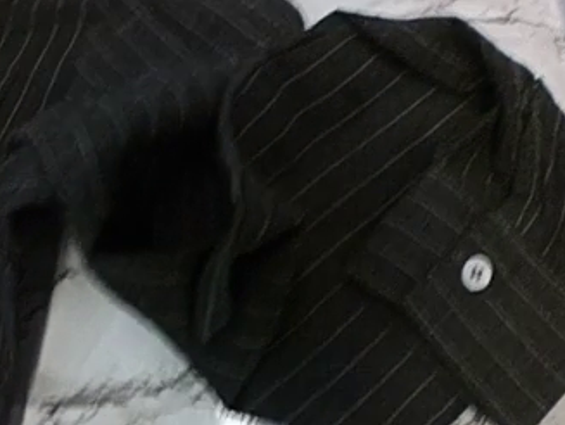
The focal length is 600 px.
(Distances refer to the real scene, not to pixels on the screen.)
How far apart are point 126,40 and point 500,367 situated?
0.192 m

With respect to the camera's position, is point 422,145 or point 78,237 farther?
point 422,145

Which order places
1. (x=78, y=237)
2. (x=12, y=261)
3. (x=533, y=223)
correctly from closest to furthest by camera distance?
(x=78, y=237)
(x=12, y=261)
(x=533, y=223)

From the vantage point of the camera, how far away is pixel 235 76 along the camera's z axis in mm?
191

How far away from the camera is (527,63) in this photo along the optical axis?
0.822ft

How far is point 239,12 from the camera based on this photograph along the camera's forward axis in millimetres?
232

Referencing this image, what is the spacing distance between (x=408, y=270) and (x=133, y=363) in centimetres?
10.5

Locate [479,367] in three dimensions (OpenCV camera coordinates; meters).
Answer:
(0.069, 0.052, 0.194)

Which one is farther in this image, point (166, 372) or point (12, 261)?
point (166, 372)

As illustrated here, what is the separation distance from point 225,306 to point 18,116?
13.8 centimetres

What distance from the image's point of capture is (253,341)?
185 millimetres

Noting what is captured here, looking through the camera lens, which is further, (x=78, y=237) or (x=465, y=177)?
(x=465, y=177)

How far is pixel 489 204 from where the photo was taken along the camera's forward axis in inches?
8.32

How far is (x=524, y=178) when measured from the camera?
0.681ft

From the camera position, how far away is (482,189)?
21.4 centimetres

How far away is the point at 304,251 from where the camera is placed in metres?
0.214

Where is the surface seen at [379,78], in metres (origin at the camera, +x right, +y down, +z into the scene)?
(0.037, -0.050, 0.220)

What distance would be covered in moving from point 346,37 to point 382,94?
0.083ft

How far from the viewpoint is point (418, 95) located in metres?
0.220

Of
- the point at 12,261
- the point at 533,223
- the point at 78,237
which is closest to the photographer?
the point at 78,237

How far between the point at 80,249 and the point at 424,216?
121 millimetres

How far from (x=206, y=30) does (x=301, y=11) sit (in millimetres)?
48

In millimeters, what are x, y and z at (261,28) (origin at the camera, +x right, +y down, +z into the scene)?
(-7, -73, 228)
